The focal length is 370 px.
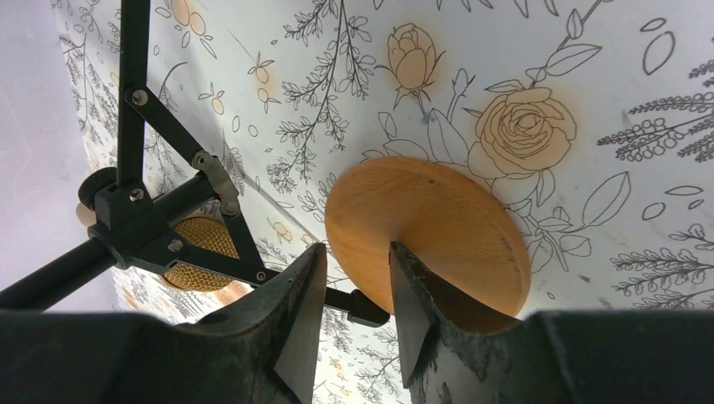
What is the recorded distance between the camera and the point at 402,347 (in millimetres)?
111

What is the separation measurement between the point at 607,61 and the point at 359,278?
130 millimetres

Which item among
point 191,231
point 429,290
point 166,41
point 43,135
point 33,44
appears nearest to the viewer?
point 429,290

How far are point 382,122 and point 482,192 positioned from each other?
4.2cm

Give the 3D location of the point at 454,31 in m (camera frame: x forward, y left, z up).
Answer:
(0.099, -0.026, 0.048)

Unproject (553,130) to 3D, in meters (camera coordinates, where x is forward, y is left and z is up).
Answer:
(0.100, -0.053, 0.021)

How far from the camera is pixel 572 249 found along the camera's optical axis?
0.385 ft

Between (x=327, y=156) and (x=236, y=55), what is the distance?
0.056 metres

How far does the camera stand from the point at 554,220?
115 millimetres

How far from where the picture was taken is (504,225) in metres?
0.121

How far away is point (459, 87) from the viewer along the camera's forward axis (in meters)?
0.107

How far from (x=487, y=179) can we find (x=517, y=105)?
0.027 meters

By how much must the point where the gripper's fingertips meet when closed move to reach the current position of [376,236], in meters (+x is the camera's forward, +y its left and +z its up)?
(0.007, -0.008, 0.005)

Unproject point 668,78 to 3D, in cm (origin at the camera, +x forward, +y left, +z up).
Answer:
(8.1, -6.9, 2.9)

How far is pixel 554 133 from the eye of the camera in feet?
0.329

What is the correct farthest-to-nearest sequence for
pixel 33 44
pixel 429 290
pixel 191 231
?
pixel 33 44
pixel 191 231
pixel 429 290

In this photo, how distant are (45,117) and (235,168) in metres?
0.208

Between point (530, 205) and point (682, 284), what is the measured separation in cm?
4.7

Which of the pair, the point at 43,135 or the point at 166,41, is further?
the point at 43,135

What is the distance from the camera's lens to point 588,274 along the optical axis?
119mm

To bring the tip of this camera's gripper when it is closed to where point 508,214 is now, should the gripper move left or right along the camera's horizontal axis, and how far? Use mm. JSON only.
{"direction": "right", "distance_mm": 50}

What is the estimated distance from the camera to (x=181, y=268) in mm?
204

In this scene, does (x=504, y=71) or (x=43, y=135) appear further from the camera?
(x=43, y=135)

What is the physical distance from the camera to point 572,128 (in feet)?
0.319

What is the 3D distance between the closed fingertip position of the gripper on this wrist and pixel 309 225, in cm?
5.0

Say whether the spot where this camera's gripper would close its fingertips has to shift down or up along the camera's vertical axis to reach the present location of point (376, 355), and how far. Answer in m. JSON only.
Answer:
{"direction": "down", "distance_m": 0.078}

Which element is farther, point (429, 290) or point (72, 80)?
point (72, 80)
